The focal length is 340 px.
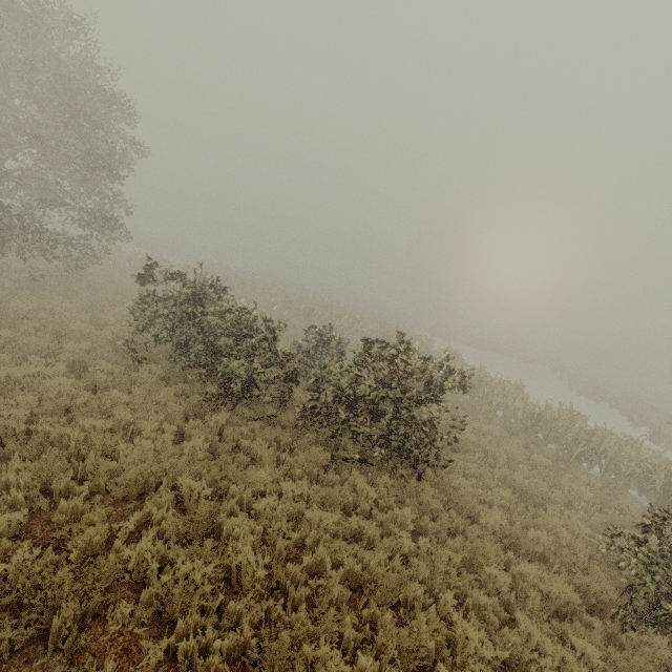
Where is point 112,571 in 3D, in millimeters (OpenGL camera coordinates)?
(-2944, -3110, -4434)

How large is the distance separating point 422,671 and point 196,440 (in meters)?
5.41

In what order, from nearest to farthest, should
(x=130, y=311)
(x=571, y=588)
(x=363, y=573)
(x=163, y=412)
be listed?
1. (x=363, y=573)
2. (x=571, y=588)
3. (x=163, y=412)
4. (x=130, y=311)

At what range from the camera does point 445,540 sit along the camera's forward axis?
7191 mm

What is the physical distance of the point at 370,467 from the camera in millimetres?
8320

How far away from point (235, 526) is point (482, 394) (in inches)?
529

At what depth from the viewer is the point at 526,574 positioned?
6.34m

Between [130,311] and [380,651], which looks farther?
[130,311]

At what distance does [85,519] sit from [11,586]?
934mm

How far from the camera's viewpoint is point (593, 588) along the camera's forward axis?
6227 millimetres

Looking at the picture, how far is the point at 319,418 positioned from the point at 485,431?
7331mm

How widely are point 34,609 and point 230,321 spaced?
7.97 m

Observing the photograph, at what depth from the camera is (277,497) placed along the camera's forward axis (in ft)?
22.0

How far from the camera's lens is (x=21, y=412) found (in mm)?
6660

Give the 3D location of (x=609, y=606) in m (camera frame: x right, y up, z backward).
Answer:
(5.08, -5.02, -6.24)

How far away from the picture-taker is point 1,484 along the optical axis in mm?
5254

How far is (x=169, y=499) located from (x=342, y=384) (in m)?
4.52

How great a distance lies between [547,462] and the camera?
1167 cm

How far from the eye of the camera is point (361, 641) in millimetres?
4688

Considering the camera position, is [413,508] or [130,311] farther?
[130,311]

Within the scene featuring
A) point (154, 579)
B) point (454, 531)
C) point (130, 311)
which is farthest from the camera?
point (130, 311)

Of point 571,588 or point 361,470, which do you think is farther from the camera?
point 361,470

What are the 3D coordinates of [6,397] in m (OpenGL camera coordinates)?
(-6.86, -1.28, -7.00)
